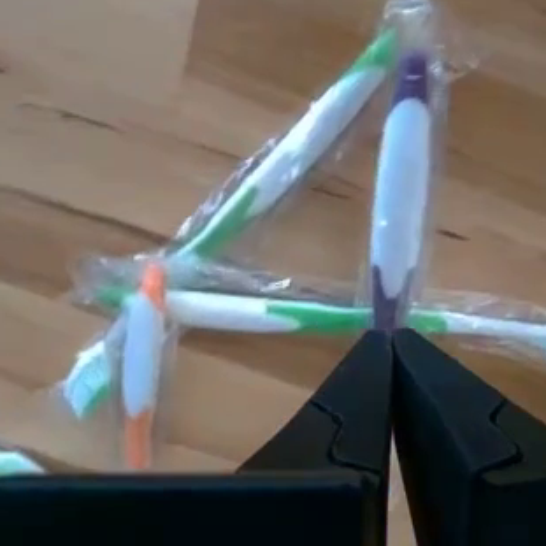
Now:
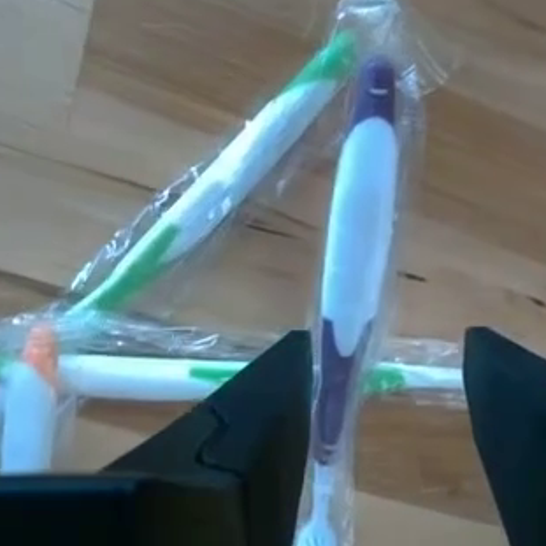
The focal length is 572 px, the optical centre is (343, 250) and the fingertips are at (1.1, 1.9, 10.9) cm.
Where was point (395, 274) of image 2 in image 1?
[435, 234]
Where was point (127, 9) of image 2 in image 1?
[221, 15]
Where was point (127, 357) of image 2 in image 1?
[217, 294]
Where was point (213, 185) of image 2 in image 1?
[284, 154]
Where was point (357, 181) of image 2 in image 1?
[395, 153]
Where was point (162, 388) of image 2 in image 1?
[245, 322]
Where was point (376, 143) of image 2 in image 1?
[411, 120]
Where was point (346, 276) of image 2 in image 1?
[390, 228]
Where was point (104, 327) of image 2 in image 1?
[200, 269]
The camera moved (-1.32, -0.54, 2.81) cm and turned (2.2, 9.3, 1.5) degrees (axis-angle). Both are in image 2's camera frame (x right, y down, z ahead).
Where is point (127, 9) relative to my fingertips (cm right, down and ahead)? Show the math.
Same point in image 1: (221, 15)
Lens distortion: small
With the camera's turn undone = (221, 15) rotated by (-2.2, -9.3, -1.5) degrees = (116, 34)
Disparity in y = 34 - 9 = 25 px
Pixels from centre = 34 - 250 = -216 px
Depth = (focal length × move down - pixels from centre × move ahead) / disparity = (572 × (-0.54) - (-216) × 2.81) / 25 = (-308.88 - (-606.96)) / 25 = 298.08 / 25 = 11.9 cm
Right of the camera = (x - centre x) × depth / focal length = (127 - 343) × 11.9 / 572 = -4.5 cm
Down from the camera = (y - centre y) × depth / focal length = (9 - 250) × 11.9 / 572 = -5.0 cm
From the fingertips = (right, down, depth) - fingertips = (-4.5, -5.0, 11.9) - (1.1, 1.9, 10.9) = (-5.6, -6.9, 1.0) cm
Between the fingers? no
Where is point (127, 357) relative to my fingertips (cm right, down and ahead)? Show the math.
Same point in image 1: (217, 294)
Lens distortion: small
With the camera's turn undone = (217, 294) rotated by (-2.2, -9.3, -1.5) degrees = (116, 324)
Disparity in y = 324 - 357 = -33 px
Pixels from centre = 324 - 250 = 74 px
Depth = (focal length × move down - pixels from centre × move ahead) / disparity = (572 × (-0.54) - 74 × 2.81) / (-33) = (-308.88 - 207.94) / (-33) = -516.82 / (-33) = 15.7 cm
Right of the camera = (x - centre x) × depth / focal length = (127 - 343) × 15.7 / 572 = -5.9 cm
Down from the camera = (y - centre y) × depth / focal length = (357 - 250) × 15.7 / 572 = 2.9 cm
From the fingertips = (right, down, depth) - fingertips = (-5.9, 2.9, 15.7) - (1.1, 1.9, 10.9) = (-7.0, 1.0, 4.8) cm
Between the fingers? no
